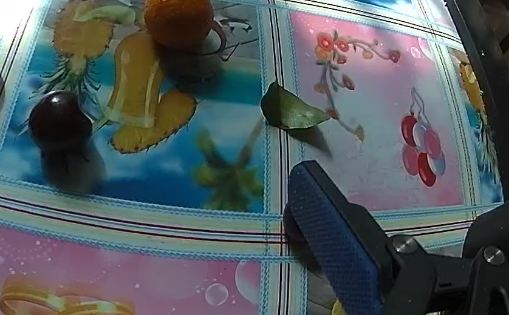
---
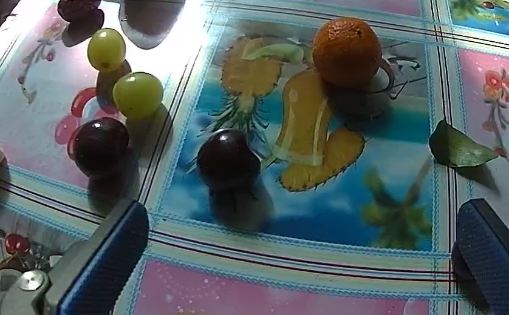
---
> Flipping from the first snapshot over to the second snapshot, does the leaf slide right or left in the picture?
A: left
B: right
B
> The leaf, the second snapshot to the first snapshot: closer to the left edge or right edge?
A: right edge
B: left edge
B
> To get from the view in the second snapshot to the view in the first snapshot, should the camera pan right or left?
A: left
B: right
B
